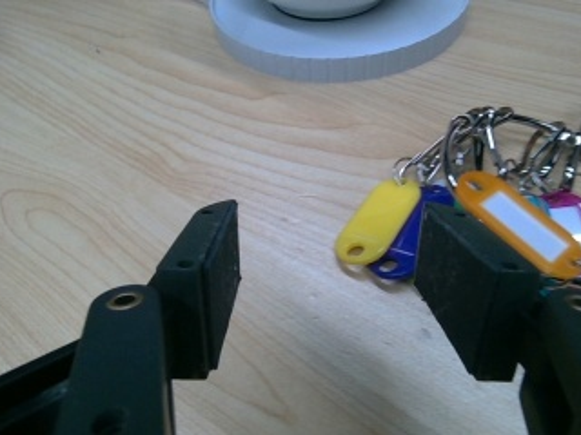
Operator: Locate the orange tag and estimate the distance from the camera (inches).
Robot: 520,222, 5.1 inches
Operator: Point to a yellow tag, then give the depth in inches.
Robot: 376,220, 6.2 inches
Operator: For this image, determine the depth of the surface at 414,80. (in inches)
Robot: 8.5 inches
